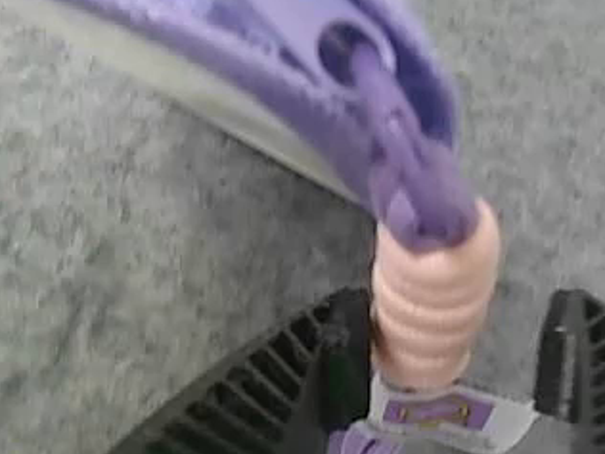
From the lens, pixel (x=58, y=433) is about 235 mm away.
Pixel (x=12, y=23) and pixel (x=188, y=376) differ in depth, and the closer of them is pixel (x=188, y=376).
Relative to the camera, pixel (x=169, y=181) sits at a depth of 281 mm.
Seen from the camera, of pixel (x=280, y=363) and pixel (x=575, y=255) the further one is pixel (x=575, y=255).
The distance between the lens and pixel (x=22, y=326) is 250 mm.
